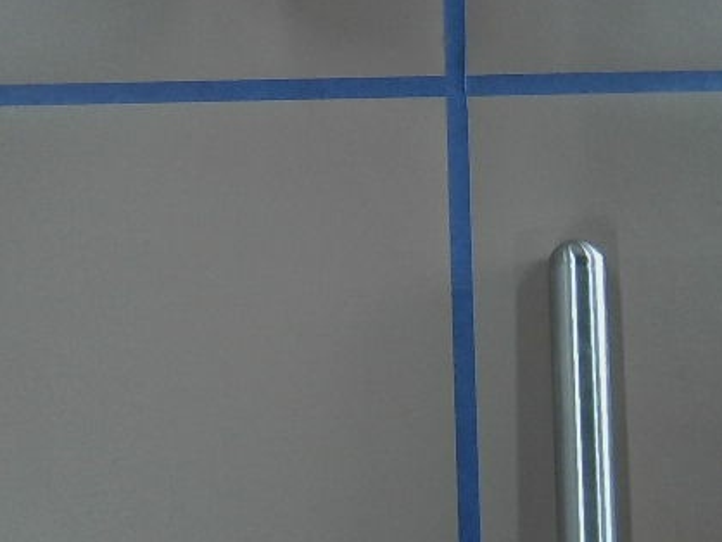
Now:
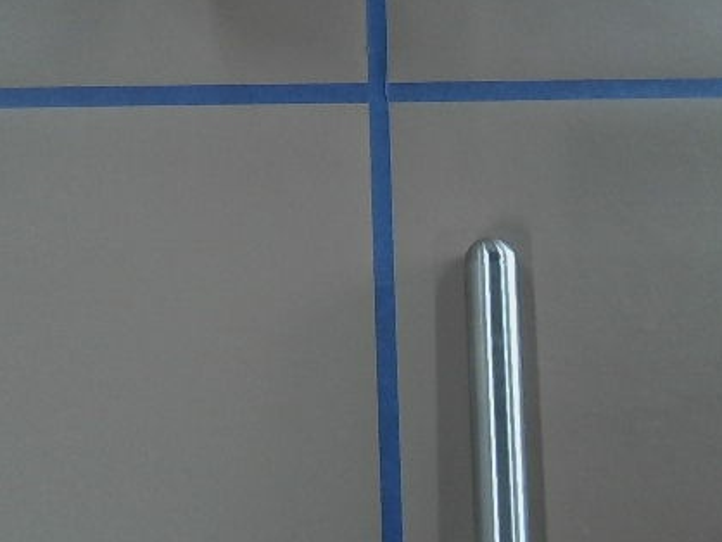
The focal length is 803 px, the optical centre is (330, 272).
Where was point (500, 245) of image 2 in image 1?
[587, 248]
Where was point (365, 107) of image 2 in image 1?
[442, 102]
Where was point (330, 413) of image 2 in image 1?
[406, 423]
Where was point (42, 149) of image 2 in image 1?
[106, 147]
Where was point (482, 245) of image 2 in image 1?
[568, 248]
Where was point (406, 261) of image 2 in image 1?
[486, 264]
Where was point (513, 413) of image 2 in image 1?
[601, 425]
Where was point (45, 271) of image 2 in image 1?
[111, 274]
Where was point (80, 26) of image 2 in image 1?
[145, 19]
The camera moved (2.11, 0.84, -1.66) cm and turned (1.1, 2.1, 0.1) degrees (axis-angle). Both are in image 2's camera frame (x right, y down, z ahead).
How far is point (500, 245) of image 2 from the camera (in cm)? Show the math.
Match in image 1: (587, 248)
Lens distortion: small
Without the rotation = (587, 248) rotated by (-1.1, -2.1, -0.1) degrees = (555, 263)
Shift in x = 555 - 500 = 55 px
Pixels from centre = 555 - 330 = 225 px
Depth = (focal length * move right - pixels from centre * move ahead) / shift = (803 * 2.11 - 225 * (-1.66)) / 55 = (1694.33 - (-373.5)) / 55 = 2067.83 / 55 = 37.6 cm
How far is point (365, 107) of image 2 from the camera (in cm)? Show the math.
Match in image 1: (442, 102)
Lens distortion: small
Without the rotation = (442, 102) rotated by (-1.1, -2.1, -0.1) degrees = (411, 119)
Shift in x = 411 - 365 = 46 px
Pixels from centre = 411 - 330 = 81 px
Depth = (focal length * move right - pixels from centre * move ahead) / shift = (803 * 2.11 - 81 * (-1.66)) / 46 = (1694.33 - (-134.46)) / 46 = 1828.79 / 46 = 39.8 cm
